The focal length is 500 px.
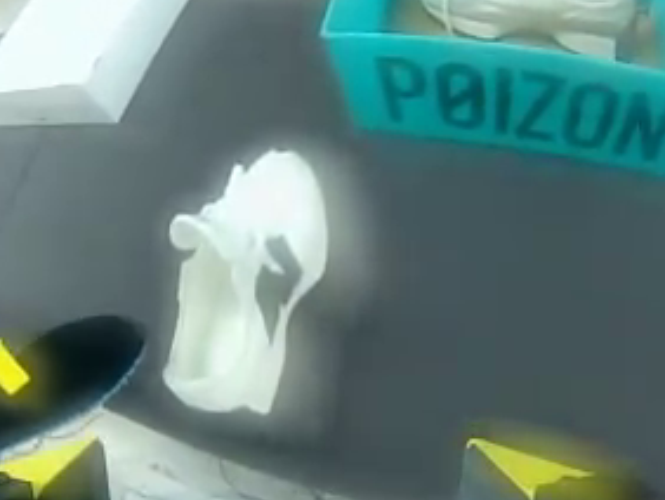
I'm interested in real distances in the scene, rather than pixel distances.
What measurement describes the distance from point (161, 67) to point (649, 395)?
80.3 cm

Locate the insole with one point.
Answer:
[43,385]

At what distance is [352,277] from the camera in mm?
519

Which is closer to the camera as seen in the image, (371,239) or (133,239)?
(371,239)

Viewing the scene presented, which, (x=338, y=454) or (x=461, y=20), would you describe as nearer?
(x=338, y=454)

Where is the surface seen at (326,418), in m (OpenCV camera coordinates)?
(-0.004, 0.164, 0.468)

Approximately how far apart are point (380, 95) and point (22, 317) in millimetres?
572

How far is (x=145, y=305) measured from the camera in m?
0.568

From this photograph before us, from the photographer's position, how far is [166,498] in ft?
3.593

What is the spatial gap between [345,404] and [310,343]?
74 millimetres

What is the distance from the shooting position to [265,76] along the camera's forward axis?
0.664m

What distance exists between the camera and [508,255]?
1.600 ft

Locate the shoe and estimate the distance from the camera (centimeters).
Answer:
[244,288], 43.1 centimeters

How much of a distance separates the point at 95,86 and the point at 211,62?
179 mm

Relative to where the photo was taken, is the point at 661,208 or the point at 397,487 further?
the point at 661,208

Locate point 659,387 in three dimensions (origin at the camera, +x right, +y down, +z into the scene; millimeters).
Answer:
(322, 129, 397)

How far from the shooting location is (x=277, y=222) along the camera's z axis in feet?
1.604

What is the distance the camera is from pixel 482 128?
516mm

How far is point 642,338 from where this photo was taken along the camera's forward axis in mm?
420
